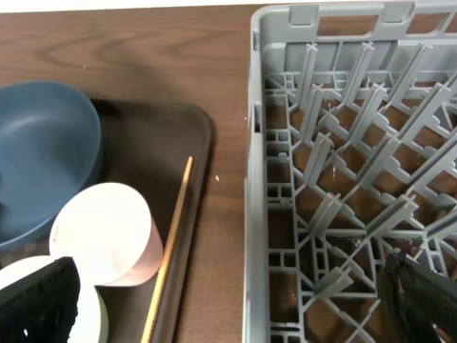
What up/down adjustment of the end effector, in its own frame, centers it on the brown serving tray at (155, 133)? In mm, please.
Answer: Down: 43 millimeters.
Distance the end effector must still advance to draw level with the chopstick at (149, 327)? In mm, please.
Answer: Approx. 112 millimeters.
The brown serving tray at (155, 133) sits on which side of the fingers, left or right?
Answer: Left.
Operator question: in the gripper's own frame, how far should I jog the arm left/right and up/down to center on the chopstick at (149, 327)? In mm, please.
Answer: Left: 65 millimeters, down: 162 millimeters.
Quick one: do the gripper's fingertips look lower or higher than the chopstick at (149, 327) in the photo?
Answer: Higher.
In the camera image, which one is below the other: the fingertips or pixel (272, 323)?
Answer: Pixel (272, 323).
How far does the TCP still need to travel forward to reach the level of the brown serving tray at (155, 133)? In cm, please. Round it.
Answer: Approx. 28 centimeters.
